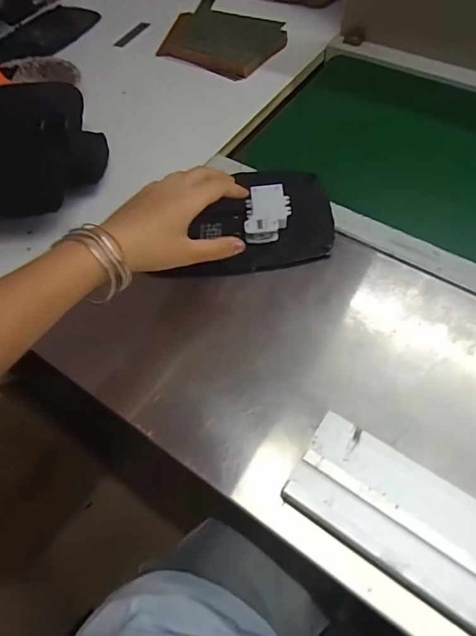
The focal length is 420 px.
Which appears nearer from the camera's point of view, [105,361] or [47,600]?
[105,361]

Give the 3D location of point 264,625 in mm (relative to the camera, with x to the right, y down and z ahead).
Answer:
(25, 292, 400)

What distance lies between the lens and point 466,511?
30.6cm

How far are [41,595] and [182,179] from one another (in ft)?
3.077

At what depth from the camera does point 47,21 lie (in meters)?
0.820

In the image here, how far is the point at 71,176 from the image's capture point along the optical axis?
0.526m

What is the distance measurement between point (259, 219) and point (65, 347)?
0.251m

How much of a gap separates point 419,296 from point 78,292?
32.6 centimetres

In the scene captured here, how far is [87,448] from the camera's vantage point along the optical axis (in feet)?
3.242

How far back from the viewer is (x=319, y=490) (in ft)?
1.033

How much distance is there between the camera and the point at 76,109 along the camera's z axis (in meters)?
0.548

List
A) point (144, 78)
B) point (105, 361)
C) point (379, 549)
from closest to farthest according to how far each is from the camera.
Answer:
point (379, 549) → point (105, 361) → point (144, 78)

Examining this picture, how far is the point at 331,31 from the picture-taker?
69.4 cm

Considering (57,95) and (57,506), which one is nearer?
(57,95)

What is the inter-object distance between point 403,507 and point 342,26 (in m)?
0.728

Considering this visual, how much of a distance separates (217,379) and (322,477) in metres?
0.276

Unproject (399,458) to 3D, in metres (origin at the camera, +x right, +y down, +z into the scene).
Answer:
(0.126, 0.109, 0.328)

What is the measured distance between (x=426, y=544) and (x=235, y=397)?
32.1cm

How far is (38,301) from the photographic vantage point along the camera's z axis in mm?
297

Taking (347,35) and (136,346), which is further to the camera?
(347,35)

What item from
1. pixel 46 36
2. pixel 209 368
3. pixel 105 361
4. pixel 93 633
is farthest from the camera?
pixel 46 36

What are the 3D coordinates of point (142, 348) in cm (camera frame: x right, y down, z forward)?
(-12.0, 3.8, 52.7)

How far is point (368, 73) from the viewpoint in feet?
2.259
